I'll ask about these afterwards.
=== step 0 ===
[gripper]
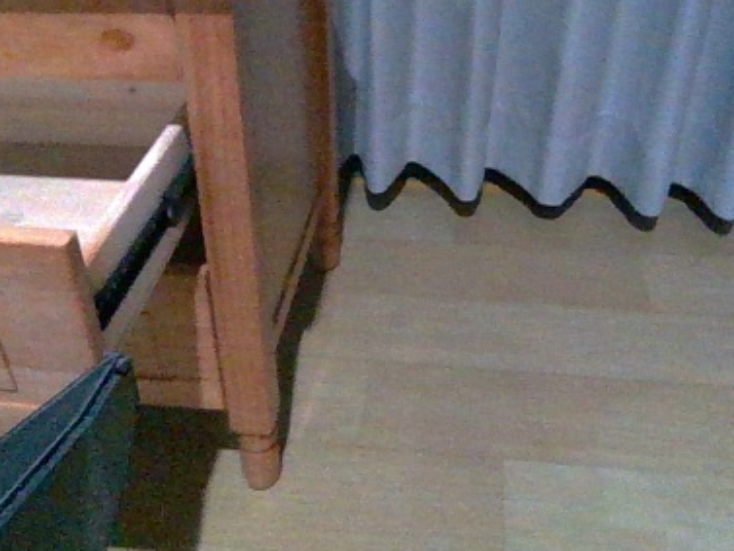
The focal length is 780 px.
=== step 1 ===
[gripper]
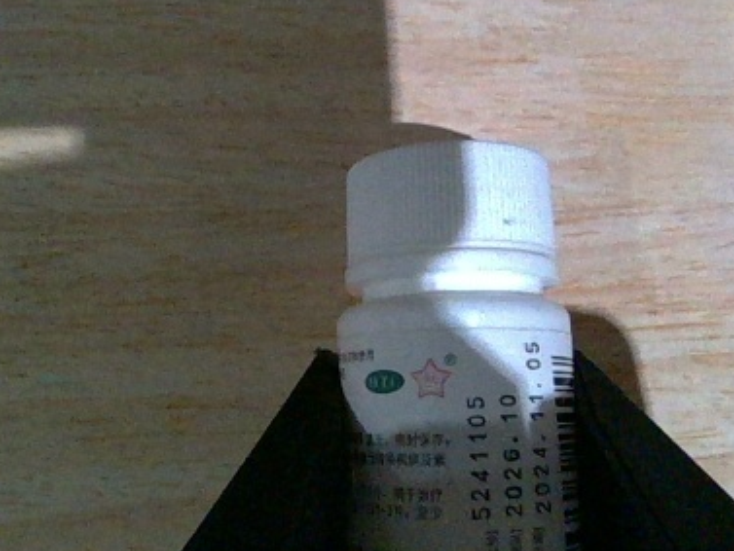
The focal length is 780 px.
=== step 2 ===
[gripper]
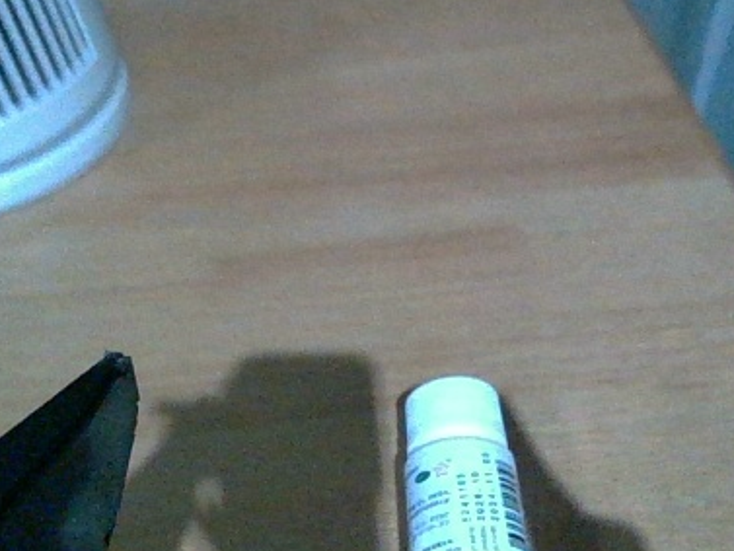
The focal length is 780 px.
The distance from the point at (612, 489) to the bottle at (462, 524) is 5.6 cm.
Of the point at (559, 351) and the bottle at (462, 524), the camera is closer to the bottle at (462, 524).
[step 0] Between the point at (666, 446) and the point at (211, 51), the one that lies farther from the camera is the point at (666, 446).
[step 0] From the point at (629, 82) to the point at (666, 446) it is 47.7 cm.
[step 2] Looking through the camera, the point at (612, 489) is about 21.4 cm away.
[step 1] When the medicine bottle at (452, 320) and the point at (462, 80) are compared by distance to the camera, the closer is the medicine bottle at (452, 320).
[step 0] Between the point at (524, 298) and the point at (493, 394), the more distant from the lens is the point at (524, 298).
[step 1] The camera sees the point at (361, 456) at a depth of 8.8 cm.
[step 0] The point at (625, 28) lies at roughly 95.1 cm from the camera.
